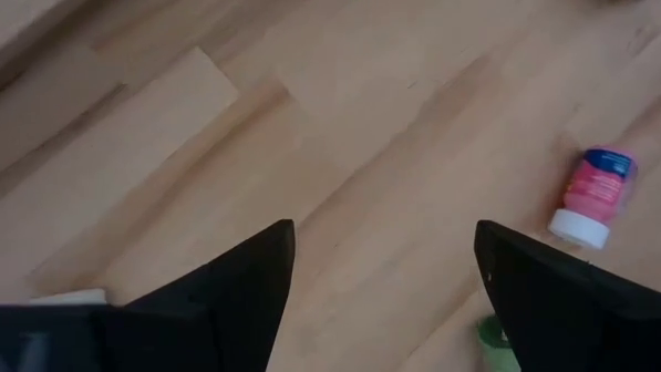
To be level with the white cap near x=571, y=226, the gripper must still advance 15 centimeters.
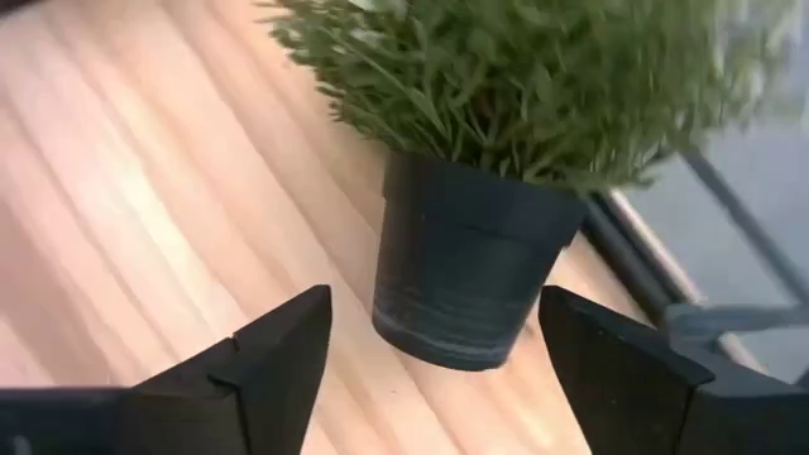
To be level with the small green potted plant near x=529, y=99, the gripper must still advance 5 centimeters.
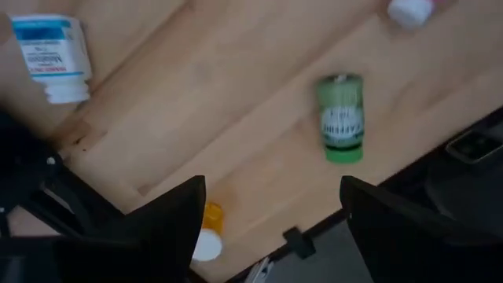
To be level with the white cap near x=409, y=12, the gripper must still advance 18 centimeters.
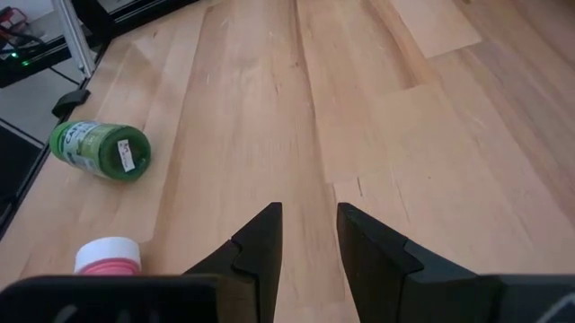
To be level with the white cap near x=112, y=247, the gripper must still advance 6 centimeters.
